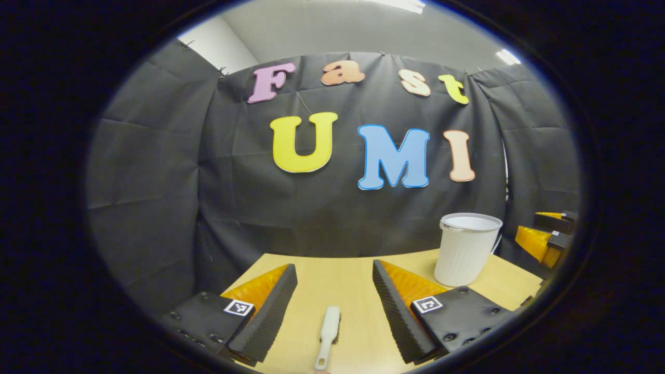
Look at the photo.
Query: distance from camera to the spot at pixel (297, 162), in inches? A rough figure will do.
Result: 22 in
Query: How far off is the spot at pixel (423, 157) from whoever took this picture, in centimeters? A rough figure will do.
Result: 53 cm
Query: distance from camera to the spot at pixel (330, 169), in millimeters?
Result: 559 mm
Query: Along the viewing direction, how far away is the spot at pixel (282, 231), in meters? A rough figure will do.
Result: 0.58 m
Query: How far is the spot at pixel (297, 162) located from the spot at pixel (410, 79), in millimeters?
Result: 648 mm
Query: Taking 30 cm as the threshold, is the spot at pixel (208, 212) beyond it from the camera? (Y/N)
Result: Y
